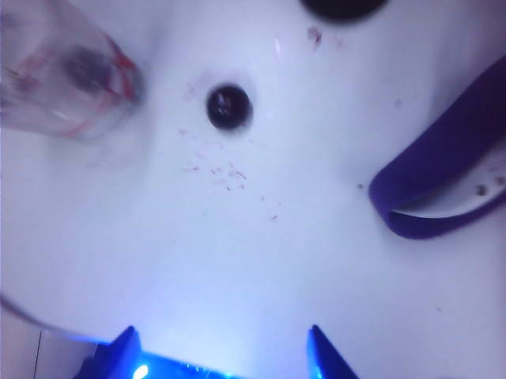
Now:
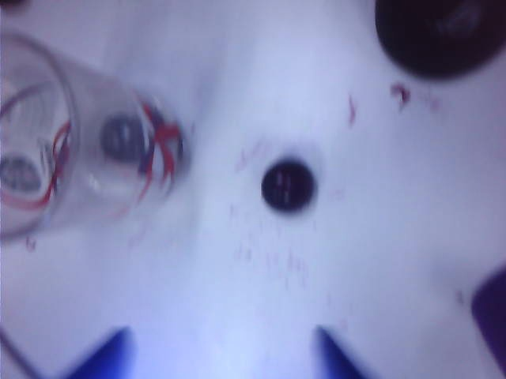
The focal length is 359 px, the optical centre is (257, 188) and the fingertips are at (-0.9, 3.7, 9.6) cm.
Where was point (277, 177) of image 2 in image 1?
[218, 97]
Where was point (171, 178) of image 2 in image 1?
[128, 104]
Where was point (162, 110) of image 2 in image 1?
[120, 47]
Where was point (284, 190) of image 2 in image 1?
[225, 108]
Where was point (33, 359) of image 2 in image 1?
out of view
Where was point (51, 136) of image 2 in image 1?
[20, 62]
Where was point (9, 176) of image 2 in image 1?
out of view
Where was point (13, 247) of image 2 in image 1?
out of view
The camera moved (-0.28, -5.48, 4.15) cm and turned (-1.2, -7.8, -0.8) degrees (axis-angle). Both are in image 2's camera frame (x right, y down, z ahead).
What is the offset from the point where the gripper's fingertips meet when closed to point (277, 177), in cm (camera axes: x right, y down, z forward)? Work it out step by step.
Same point in image 1: (218, 97)
Lens distortion: small
Corrected for the turn = (218, 97) rotated by (1.2, 7.8, 0.8) degrees = (268, 89)
Parallax in y = 89 - 177 = -88 px
Pixels from centre = 89 - 188 = -99 px
Depth = (focal length * move down - pixels from centre * move ahead) / parallax = (359 * (-5.48) - (-99) * 4.15) / (-88) = (-1967.32 - (-410.85)) / (-88) = -1556.47 / (-88) = 17.7 cm
Right of the camera = (x - centre x) * depth / focal length = (277 - 257) * 17.7 / 359 = 1.0 cm
Down from the camera = (y - centre y) * depth / focal length = (177 - 188) * 17.7 / 359 = -0.5 cm
Offset = (right, down, depth) - fingertips = (1.0, -0.5, 17.7) - (-0.9, 3.7, 9.6) = (1.9, -4.2, 8.1) cm
Is that point where the fingertips would close? no
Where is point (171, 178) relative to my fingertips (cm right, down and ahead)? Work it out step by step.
Same point in image 1: (128, 104)
Lens distortion: small
Corrected for the turn = (128, 104) rotated by (1.2, 7.8, 0.8) degrees = (182, 98)
Parallax in y = 98 - 178 = -80 px
Pixels from centre = 98 - 188 = -90 px
Depth = (focal length * move down - pixels from centre * move ahead) / parallax = (359 * (-5.48) - (-90) * 4.15) / (-80) = (-1967.32 - (-373.5)) / (-80) = -1593.82 / (-80) = 19.9 cm
Right of the camera = (x - centre x) * depth / focal length = (171 - 257) * 19.9 / 359 = -4.8 cm
Down from the camera = (y - centre y) * depth / focal length = (178 - 188) * 19.9 / 359 = -0.6 cm
Offset = (right, down, depth) - fingertips = (-4.8, -0.6, 19.9) - (-0.9, 3.7, 9.6) = (-3.9, -4.3, 10.3) cm
Is that point where the fingertips would close? no
